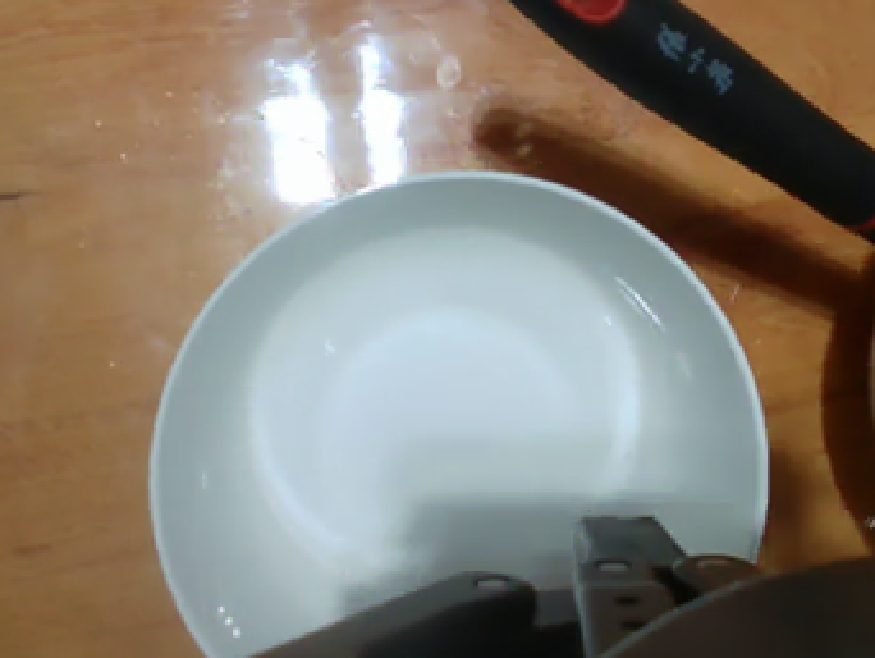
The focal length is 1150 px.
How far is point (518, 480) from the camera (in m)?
0.416
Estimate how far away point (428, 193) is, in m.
0.353
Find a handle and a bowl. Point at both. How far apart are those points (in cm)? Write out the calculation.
Handle: at (773, 119), depth ~ 25.8 cm
Bowl: at (461, 377), depth ~ 41.5 cm
Difference across the image ~ 9.6 cm
Depth difference = 41.5 - 25.8 = 15.7 cm
Distance = sqrt(difference across the image**2 + depth difference**2) = sqrt(9.6**2 + 15.7**2) = 18.4 cm
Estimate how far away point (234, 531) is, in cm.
39.2
